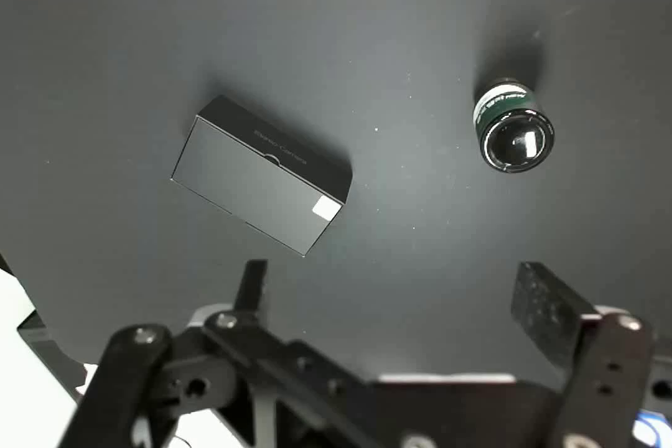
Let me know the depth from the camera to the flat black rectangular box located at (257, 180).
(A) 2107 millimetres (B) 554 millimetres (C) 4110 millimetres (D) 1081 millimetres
B
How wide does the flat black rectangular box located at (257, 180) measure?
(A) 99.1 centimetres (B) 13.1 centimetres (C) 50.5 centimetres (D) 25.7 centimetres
B
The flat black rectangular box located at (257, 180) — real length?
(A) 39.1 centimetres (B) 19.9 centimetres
B
